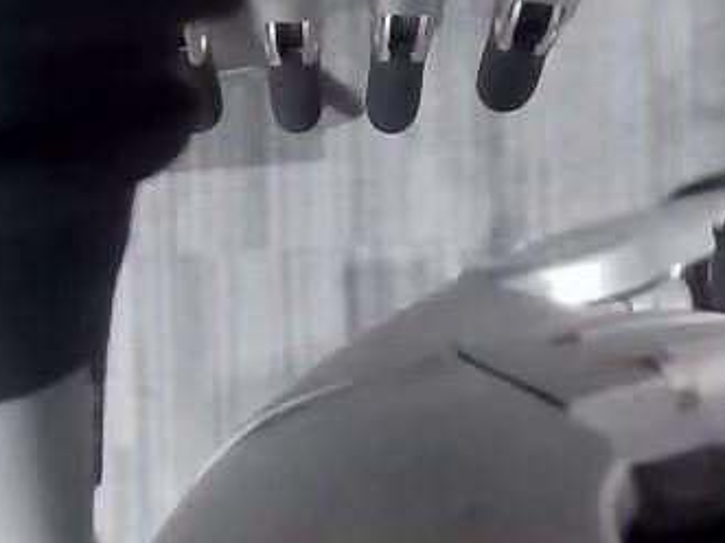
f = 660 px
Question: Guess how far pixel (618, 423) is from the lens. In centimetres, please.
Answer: Approximately 8.2 cm

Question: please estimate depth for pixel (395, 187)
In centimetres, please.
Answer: Approximately 67.1 cm

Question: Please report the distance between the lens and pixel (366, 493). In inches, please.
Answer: Approximately 3.0 in

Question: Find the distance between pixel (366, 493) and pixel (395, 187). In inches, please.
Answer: Approximately 23.9 in

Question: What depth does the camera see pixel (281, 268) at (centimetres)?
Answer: Approximately 70.1 cm

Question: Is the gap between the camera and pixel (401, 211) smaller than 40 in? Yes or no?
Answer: Yes

